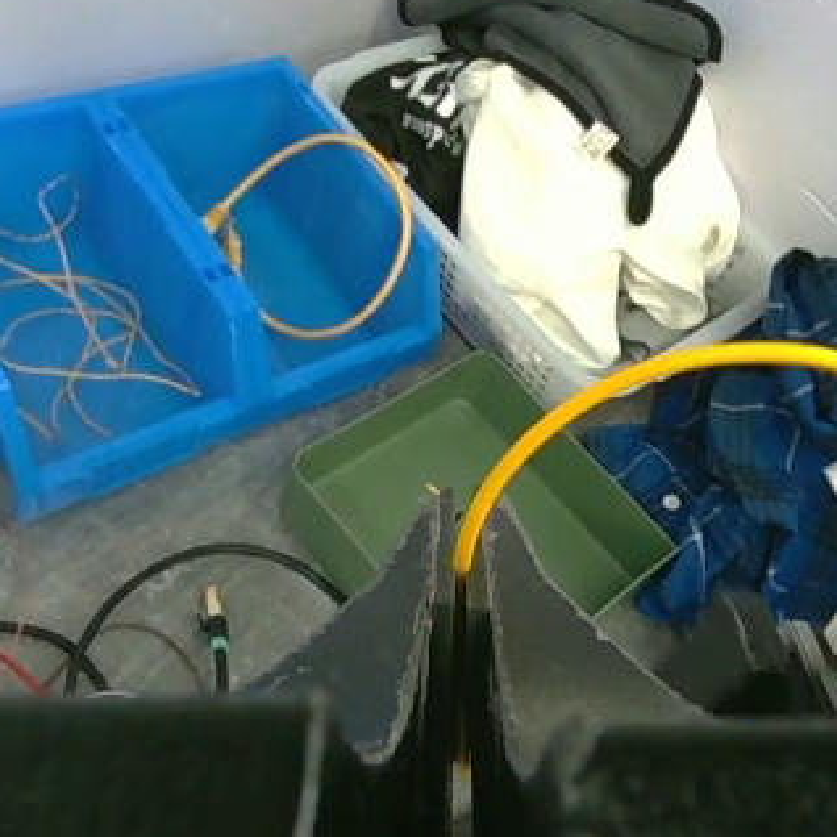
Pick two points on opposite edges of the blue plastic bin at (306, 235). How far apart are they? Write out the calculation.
Physical size ≈ 24.8 cm
Edge pixels: (93, 93), (235, 436)
Apparent size = √((235 − 93)² + (436 − 93)²) = 371 px
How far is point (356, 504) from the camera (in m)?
0.697
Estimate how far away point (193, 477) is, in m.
0.672
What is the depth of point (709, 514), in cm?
69.9
